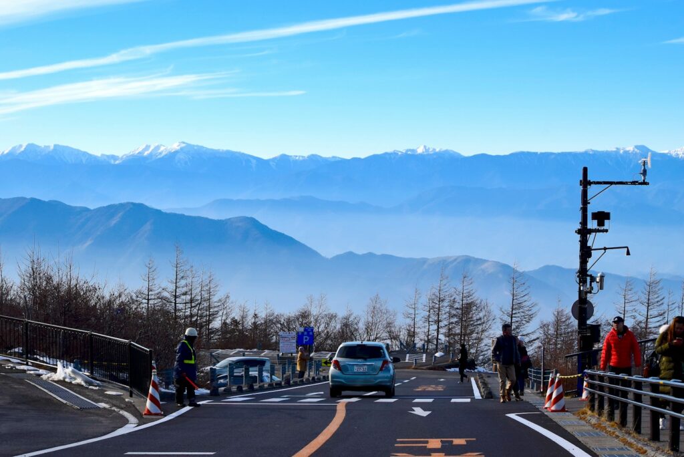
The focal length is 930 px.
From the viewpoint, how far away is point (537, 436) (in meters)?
13.1

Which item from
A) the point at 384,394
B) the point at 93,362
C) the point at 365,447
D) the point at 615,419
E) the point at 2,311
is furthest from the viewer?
the point at 2,311

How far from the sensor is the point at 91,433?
13.6 meters

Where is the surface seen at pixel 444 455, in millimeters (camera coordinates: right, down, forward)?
(1219, 2705, 11031)

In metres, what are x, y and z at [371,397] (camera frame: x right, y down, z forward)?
(0.79, 4.46, 24.53)

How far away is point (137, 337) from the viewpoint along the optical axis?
4041 cm

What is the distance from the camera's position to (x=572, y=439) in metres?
12.7

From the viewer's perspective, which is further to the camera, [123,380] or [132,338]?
[132,338]

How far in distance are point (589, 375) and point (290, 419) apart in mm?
5676

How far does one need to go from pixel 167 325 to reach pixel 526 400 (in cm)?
2866

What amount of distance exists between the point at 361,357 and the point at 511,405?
502cm

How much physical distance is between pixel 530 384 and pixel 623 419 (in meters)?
26.1

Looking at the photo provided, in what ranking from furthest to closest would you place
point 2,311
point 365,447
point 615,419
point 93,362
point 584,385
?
point 2,311 → point 93,362 → point 584,385 → point 615,419 → point 365,447

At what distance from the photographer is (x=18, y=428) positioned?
13.6 meters

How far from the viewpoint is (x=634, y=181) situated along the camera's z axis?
106ft

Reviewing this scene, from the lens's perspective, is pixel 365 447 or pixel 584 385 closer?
pixel 365 447

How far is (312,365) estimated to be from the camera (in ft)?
152

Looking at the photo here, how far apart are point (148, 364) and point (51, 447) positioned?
6.24 m

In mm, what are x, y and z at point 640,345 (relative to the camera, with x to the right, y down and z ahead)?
(7875, 3071, 24438)

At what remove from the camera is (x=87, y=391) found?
1862 centimetres

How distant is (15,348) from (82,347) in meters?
2.80

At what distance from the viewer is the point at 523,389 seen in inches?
1135

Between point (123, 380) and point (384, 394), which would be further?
point (384, 394)
